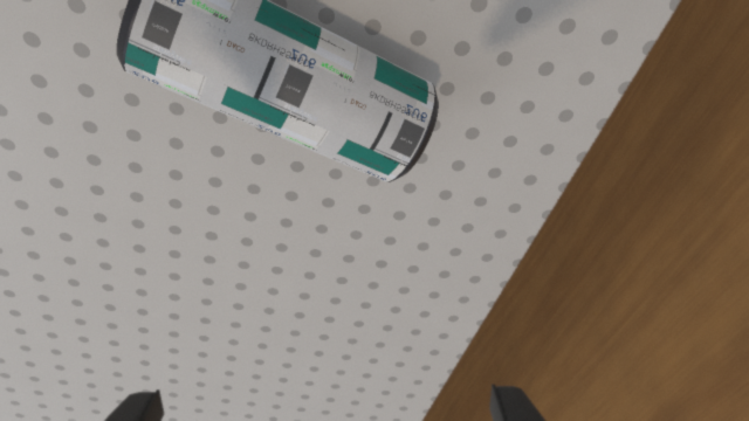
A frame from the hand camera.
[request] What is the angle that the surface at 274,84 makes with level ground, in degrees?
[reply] 17
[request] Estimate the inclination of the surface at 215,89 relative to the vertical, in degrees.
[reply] 78
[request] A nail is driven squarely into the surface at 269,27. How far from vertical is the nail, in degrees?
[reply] 63
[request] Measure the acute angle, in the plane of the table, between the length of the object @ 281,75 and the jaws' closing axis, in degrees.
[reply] 29
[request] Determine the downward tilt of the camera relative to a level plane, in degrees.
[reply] 49
